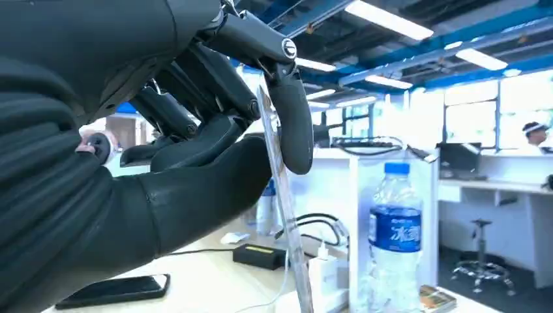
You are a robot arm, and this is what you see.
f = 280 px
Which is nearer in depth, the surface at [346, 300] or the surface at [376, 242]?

the surface at [376, 242]

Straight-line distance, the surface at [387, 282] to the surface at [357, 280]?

around 3.8 cm

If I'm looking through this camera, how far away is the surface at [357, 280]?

around 34.9 cm

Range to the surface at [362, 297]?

around 34.9 cm

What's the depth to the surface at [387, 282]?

around 32.4 cm

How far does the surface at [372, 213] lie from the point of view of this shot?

around 33.9 cm

